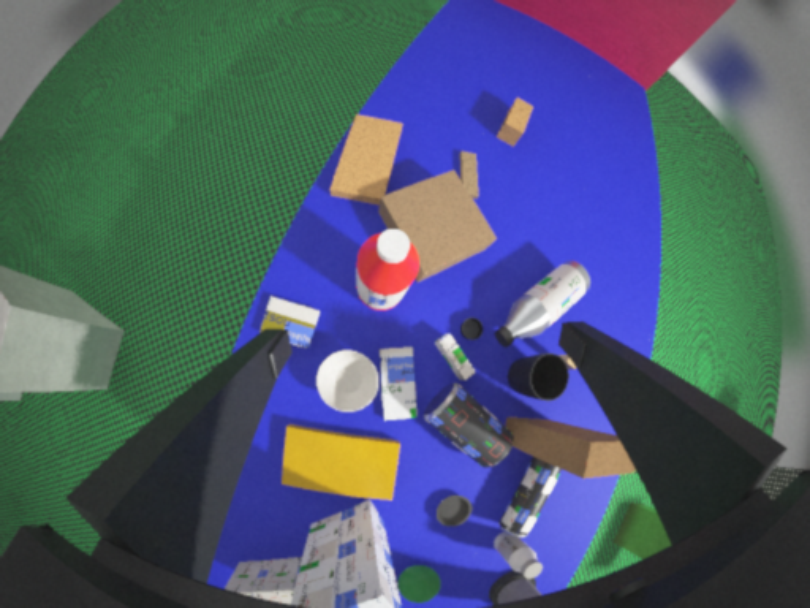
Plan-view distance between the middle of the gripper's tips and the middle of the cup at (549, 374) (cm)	23.4
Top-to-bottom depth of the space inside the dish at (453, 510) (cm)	1.0
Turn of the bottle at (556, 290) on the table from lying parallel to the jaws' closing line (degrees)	33
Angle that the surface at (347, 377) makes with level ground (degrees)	1
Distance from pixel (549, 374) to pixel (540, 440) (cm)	12.7
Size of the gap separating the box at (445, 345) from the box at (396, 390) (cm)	3.5
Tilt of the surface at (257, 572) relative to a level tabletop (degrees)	90
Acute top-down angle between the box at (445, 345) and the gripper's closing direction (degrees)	57
